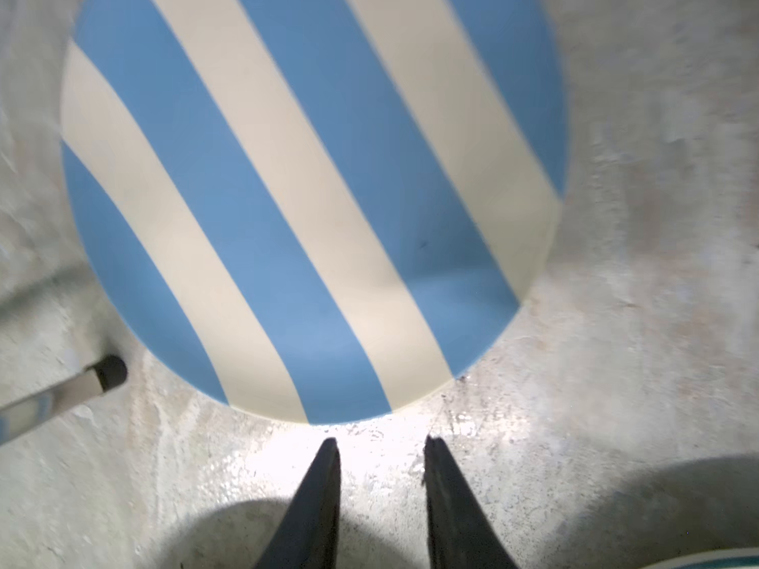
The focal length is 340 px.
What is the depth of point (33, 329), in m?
0.18
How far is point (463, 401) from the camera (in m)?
0.15
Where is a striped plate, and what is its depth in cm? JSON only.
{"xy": [315, 121], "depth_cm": 14.0}
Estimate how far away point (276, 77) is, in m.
0.14
